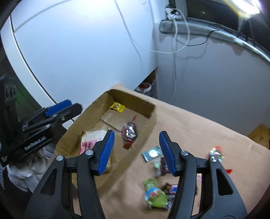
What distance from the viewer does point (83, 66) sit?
11.52 inches

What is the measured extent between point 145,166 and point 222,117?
0.744m

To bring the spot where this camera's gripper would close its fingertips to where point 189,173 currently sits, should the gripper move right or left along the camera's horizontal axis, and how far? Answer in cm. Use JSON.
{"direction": "right", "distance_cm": 3.4}

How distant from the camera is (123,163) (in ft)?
0.601

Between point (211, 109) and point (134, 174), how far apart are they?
0.726 m

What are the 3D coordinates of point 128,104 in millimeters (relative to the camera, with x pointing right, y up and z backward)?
(-19, 7, -307)

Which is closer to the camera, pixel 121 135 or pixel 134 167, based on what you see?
pixel 134 167

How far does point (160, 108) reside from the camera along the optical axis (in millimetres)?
303

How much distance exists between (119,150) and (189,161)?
0.680 feet

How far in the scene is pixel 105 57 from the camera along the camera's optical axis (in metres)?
0.346

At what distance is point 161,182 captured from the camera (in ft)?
0.579

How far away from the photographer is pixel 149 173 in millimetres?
196

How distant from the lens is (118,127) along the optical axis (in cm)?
28.4

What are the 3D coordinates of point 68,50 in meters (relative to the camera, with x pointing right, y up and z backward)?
(-0.197, 0.168, -0.226)

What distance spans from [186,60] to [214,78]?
7.89 inches

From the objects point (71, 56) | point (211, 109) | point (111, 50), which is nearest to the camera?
point (71, 56)

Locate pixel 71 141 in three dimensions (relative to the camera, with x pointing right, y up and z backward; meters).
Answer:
(-0.186, -0.102, -0.247)

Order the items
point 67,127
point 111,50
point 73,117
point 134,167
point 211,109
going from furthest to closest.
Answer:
point 211,109, point 111,50, point 67,127, point 134,167, point 73,117

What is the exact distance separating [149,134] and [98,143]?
184 millimetres

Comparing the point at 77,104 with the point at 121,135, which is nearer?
the point at 77,104

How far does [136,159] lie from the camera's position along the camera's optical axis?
224 mm

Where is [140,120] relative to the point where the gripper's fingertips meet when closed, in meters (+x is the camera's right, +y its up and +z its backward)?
(0.012, -0.002, -0.158)

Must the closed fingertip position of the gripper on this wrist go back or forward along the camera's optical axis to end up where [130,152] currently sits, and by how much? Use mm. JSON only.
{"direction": "forward", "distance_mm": 57}

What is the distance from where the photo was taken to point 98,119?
31.2 centimetres

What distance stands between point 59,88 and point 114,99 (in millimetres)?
185

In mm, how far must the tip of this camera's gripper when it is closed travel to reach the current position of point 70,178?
93
